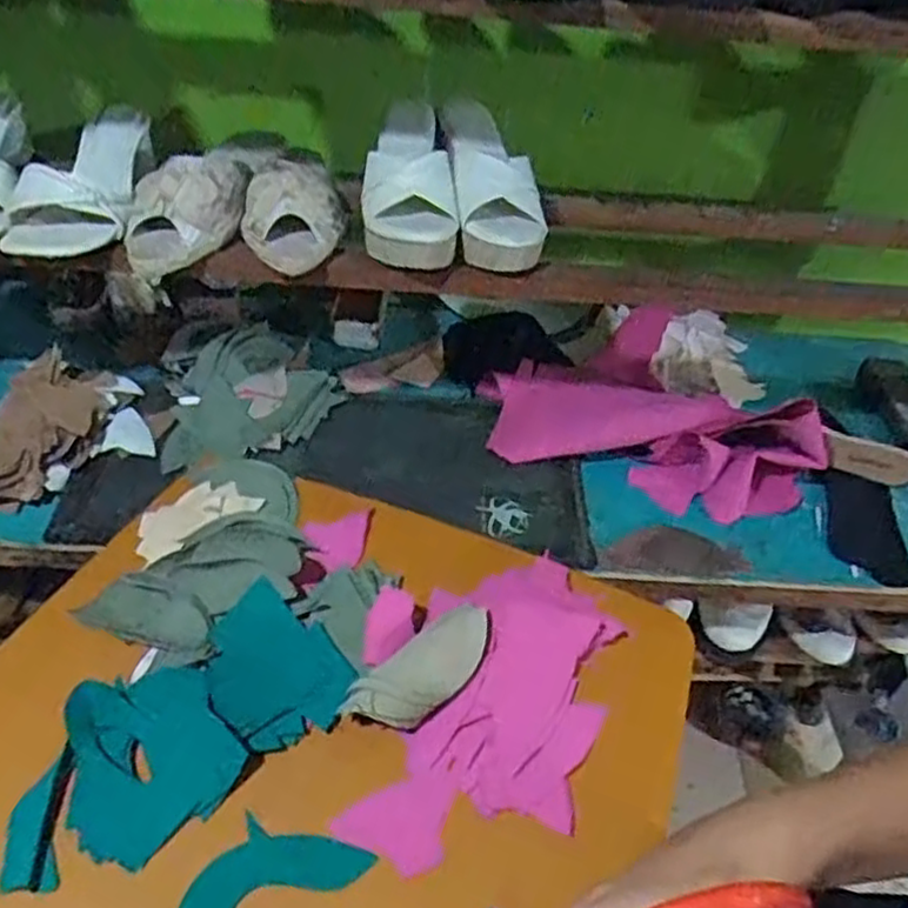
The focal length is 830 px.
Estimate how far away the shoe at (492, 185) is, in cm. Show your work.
Edges: (471, 99), (503, 273)
Real span across the line of sight ~ 16.8 cm
Span in pixels = sqrt((503 - 471)**2 + (273 - 99)**2) = 177 px
Depth = focal length * real span / span in pixels = 830 * 16.8 / 177 = 78.8 cm
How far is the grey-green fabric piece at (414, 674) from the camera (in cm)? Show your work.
Edges: (342, 716), (479, 606)
Real span across the line of sight ~ 12.3 cm
Span in pixels = sqrt((479 - 342)**2 + (716 - 606)**2) = 176 px
Depth = focal length * real span / span in pixels = 830 * 12.3 / 176 = 58.0 cm
